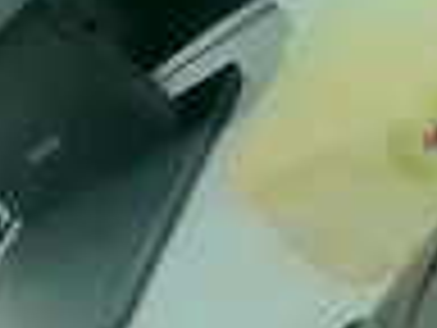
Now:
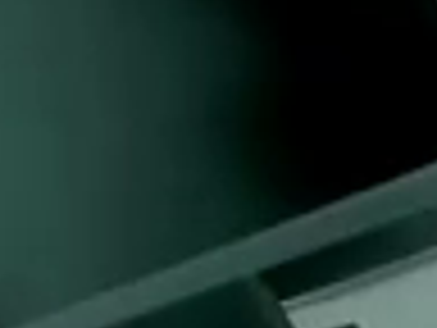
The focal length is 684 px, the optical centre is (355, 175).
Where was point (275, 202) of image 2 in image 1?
out of view
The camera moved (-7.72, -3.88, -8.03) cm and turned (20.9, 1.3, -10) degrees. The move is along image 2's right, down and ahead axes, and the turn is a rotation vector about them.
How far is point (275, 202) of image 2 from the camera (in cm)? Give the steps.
Match in image 1: out of view, so can't triangulate
Depth by eye ~ 30.1 cm
